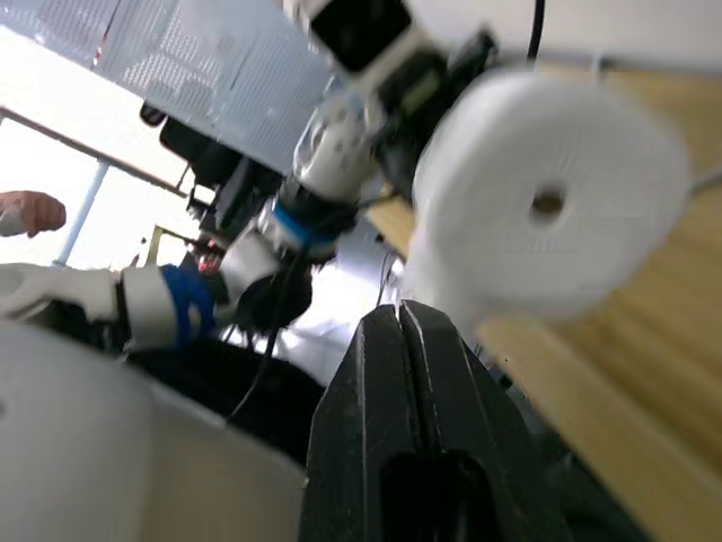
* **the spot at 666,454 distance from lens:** 278 millimeters
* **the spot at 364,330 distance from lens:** 79 millimeters
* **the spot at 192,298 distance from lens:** 344 millimeters
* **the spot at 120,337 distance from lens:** 302 millimeters
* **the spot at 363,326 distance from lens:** 80 millimeters
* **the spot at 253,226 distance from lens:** 377 millimeters
